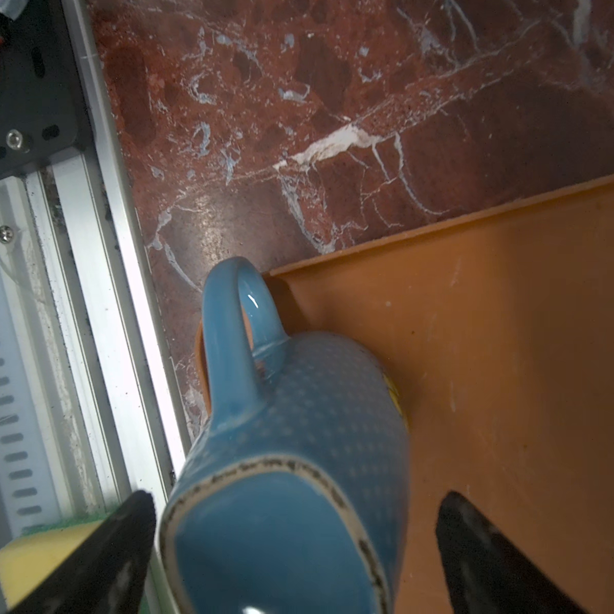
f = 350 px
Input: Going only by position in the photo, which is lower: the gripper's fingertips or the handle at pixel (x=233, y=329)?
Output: The gripper's fingertips
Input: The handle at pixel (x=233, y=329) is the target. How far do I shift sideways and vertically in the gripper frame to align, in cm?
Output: Left: 1.5 cm / up: 4.0 cm
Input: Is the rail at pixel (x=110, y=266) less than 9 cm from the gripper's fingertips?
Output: No
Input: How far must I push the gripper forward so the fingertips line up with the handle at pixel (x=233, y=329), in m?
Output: 0.022 m
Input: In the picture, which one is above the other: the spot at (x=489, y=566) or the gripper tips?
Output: The gripper tips
